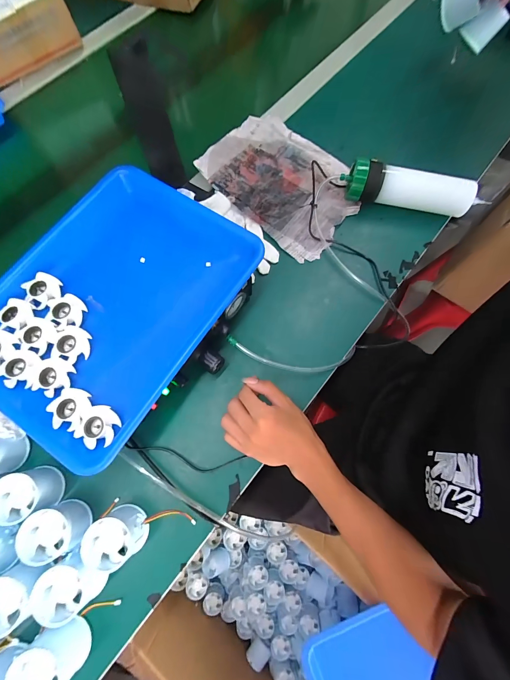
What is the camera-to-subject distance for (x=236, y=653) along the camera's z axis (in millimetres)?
762

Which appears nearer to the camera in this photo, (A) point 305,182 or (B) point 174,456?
(B) point 174,456

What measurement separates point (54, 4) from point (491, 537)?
106.3 centimetres

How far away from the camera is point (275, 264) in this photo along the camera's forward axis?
1.517 feet

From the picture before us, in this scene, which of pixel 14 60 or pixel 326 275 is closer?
pixel 326 275

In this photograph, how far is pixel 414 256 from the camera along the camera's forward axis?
0.478 metres

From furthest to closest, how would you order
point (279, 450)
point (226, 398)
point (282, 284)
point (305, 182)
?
point (305, 182), point (282, 284), point (226, 398), point (279, 450)

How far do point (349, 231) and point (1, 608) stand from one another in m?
0.649

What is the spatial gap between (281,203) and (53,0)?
0.582 m

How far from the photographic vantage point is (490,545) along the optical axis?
0.943ft

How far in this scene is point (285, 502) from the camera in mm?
533

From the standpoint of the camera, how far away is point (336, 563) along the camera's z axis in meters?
0.599

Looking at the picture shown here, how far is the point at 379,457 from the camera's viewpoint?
462 mm

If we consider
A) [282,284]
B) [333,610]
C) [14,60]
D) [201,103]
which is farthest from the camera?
[201,103]

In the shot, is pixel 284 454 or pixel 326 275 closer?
pixel 284 454

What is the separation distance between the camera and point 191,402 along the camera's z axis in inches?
15.62

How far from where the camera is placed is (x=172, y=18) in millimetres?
676

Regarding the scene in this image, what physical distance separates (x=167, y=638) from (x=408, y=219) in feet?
3.209

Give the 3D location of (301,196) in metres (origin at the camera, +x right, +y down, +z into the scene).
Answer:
(0.080, -0.247, 0.498)

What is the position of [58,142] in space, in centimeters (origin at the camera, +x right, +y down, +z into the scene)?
(-47.1, -47.5, 69.5)

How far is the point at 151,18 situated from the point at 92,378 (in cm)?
85.5

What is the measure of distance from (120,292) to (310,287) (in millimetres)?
276

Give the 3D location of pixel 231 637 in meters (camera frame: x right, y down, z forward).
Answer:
(-0.064, 0.814, 0.793)
